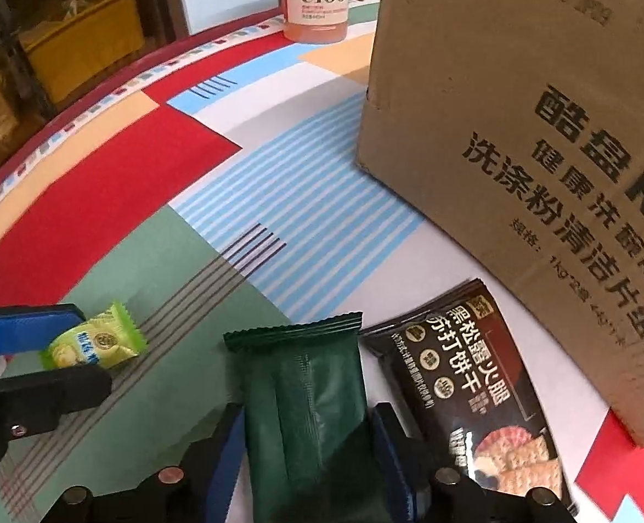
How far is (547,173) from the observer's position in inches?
3.74

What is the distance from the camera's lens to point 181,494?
6.1 centimetres

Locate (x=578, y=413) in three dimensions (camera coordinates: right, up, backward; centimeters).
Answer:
(12.8, -6.7, -11.8)

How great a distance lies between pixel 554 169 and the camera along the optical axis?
92mm

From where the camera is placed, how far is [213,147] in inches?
7.57

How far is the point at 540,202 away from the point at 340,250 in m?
0.090

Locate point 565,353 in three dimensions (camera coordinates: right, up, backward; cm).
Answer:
(12.2, -3.9, -13.2)

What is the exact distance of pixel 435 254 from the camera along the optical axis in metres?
0.157

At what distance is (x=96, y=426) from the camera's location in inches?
4.31

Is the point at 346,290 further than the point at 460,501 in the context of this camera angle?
Yes

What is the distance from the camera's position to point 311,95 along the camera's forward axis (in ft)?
0.731

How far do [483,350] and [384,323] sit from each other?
0.139ft

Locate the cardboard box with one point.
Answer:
(551,162)

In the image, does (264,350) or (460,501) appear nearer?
(460,501)

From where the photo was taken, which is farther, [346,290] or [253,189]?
[253,189]

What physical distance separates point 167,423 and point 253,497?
46mm

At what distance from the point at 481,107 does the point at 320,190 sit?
0.310 ft

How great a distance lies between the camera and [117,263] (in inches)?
5.91

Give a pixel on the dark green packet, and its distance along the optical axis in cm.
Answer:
[309, 437], 10.3 cm
